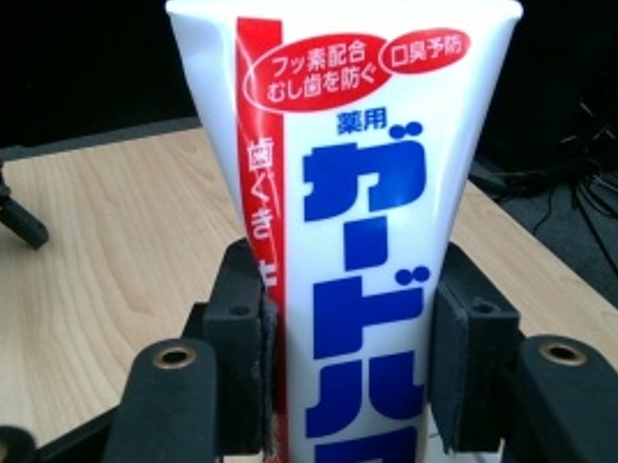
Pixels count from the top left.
Can you tell how far the spot at (x=397, y=279) is from the camera?
The spot at (x=397, y=279) sits about 8.2 cm away.
whether the spot at (x=102, y=335) is farther from the viewer than the toothpaste tube near (x=353, y=247)
yes
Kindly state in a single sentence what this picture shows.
The picture shows a black gripper holding a white toothpaste tube with Japanese text above a light wooden table.
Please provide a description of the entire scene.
A white tube with red and blue Japanese lettering is held upright between two black gripper fingers. Behind it is a table with a light wood-grain surface, with a dark object at the left edge. The background is dark, and some black cables are visible on the right.
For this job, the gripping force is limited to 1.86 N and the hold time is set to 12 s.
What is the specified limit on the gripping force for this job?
The gripping force is limited to 1.86 N.
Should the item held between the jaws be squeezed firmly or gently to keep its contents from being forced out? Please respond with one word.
Gently
